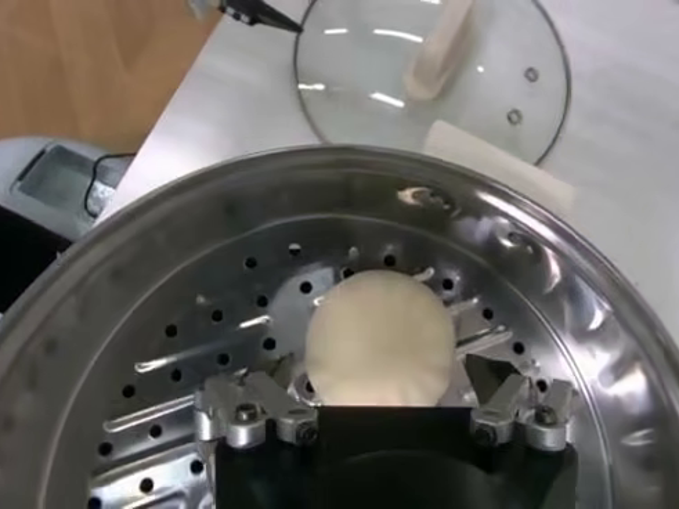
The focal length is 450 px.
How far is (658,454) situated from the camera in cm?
18.1

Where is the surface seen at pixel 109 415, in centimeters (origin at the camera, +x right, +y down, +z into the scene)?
(-11.4, 8.0, 22.8)

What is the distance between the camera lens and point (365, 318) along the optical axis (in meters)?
0.205

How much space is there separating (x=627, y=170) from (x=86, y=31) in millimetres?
1398

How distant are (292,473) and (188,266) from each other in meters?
0.141

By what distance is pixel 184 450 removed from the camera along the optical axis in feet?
0.743

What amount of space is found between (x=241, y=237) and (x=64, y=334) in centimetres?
9.4

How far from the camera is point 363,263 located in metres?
0.252

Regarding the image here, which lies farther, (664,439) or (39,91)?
(39,91)

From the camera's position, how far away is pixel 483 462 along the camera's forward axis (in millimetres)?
139

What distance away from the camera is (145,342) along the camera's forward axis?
0.238m

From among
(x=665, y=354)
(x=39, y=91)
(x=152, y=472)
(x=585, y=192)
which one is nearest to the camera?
(x=665, y=354)

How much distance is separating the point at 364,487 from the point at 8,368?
0.143m

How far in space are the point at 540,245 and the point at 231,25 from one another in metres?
0.401

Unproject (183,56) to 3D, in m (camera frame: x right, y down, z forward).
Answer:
(-0.432, -0.549, 1.269)

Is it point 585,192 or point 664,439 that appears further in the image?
point 585,192

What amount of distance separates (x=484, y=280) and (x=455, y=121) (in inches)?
9.55

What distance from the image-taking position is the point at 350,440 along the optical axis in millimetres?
148

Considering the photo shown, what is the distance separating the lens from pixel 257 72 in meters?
0.450

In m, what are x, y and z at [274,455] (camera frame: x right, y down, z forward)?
(-0.020, 0.062, 0.139)

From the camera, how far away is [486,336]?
0.243m

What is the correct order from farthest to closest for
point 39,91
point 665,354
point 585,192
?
point 39,91
point 585,192
point 665,354

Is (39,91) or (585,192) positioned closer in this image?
(585,192)
